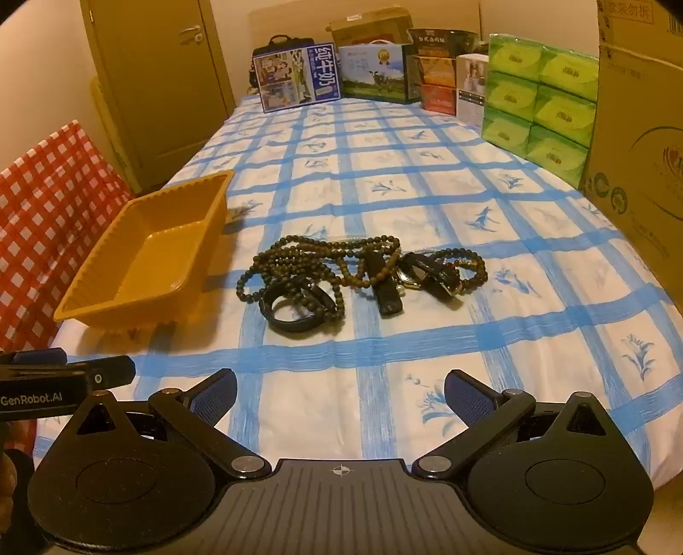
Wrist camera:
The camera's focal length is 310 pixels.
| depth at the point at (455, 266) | 33.4 centimetres |
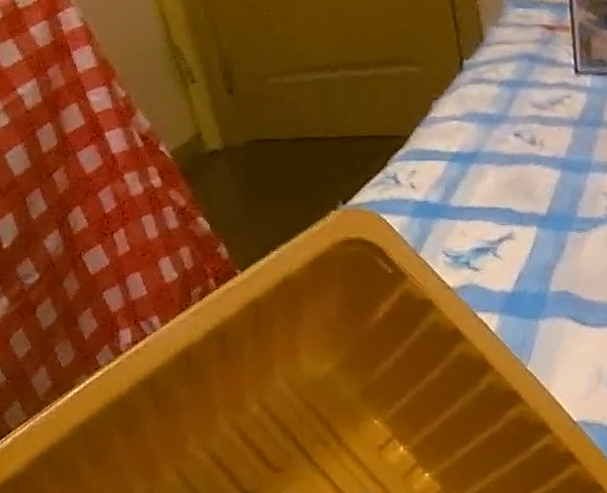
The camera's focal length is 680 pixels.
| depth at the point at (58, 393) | 75.0 centimetres |
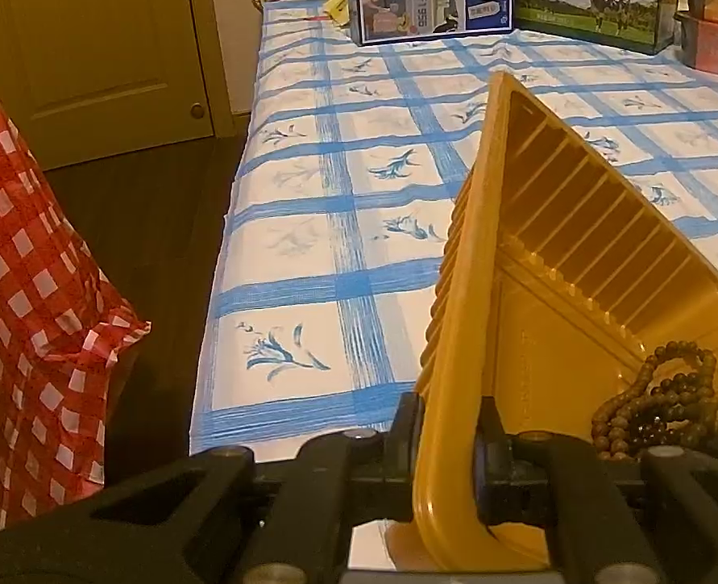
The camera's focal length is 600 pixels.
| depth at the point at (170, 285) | 130.4 centimetres |
